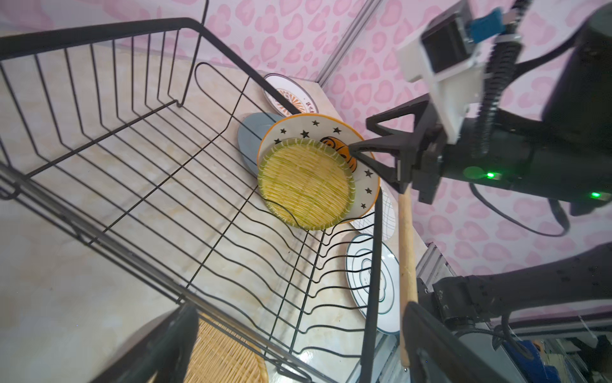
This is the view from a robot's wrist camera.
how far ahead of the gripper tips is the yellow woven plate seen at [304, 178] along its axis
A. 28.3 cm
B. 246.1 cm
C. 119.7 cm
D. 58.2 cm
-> A
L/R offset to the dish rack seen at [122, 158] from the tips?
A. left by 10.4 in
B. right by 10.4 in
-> A
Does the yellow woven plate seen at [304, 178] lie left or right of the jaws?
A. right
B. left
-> A
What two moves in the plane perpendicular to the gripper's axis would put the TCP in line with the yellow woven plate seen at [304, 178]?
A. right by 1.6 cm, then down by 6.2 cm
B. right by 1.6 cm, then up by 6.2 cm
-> A
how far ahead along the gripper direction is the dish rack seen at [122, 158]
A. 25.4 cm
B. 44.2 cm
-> A
